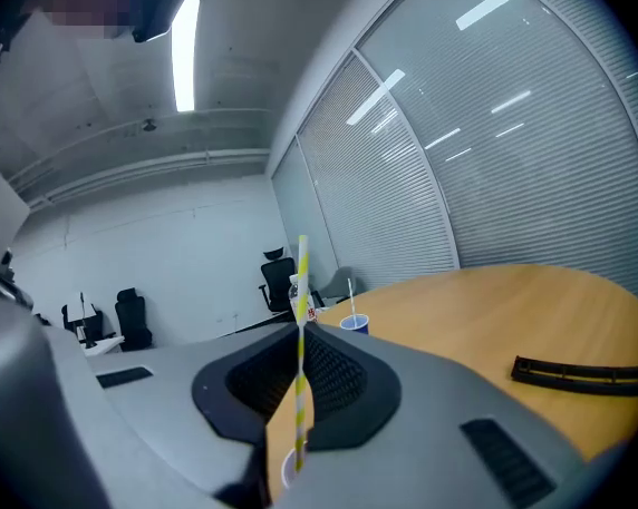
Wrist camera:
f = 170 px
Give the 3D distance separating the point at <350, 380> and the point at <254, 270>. Around 9.0 ft
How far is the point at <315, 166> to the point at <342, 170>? Around 1.4 ft
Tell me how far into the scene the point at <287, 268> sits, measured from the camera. Around 8.6 ft
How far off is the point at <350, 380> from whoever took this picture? Around 0.2 ft
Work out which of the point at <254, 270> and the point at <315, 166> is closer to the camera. The point at <315, 166>
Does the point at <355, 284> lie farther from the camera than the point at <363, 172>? Yep
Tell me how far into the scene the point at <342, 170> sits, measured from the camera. Around 4.3 ft
